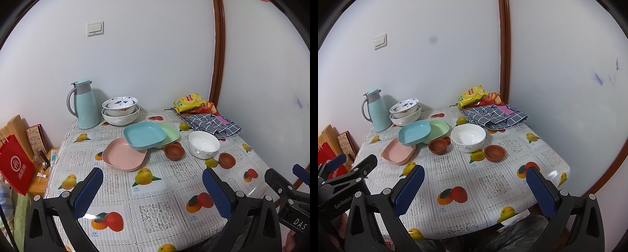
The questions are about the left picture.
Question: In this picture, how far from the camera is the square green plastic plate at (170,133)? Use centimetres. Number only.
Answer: 51.6

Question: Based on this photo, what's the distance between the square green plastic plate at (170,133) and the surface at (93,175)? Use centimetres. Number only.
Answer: 44.8

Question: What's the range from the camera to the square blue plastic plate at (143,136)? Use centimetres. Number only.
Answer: 44.6

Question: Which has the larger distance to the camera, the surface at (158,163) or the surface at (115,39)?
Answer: surface at (115,39)

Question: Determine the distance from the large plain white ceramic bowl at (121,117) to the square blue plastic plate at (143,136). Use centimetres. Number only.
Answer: 14.5

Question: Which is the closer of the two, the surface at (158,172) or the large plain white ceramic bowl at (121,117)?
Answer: surface at (158,172)

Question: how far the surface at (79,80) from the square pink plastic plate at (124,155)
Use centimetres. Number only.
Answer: 41.4

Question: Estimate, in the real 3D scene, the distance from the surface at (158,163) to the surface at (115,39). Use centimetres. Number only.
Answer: 64.7

